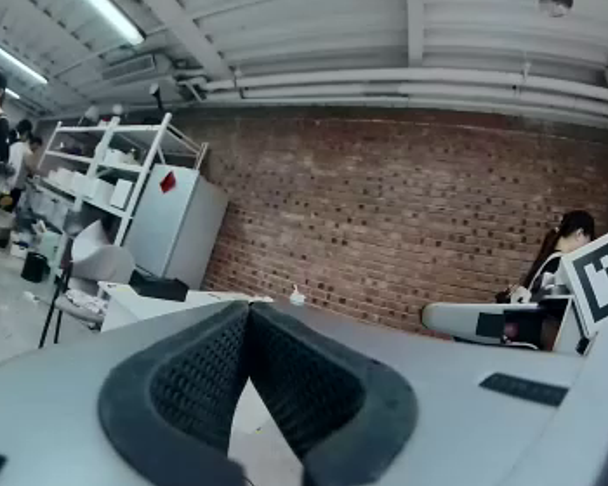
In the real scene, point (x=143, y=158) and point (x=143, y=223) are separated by 1.2 metres, point to point.
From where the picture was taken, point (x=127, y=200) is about 2.0 metres away.
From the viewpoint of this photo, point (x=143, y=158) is 2.5 metres away.
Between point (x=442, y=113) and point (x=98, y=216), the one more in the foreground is point (x=442, y=113).
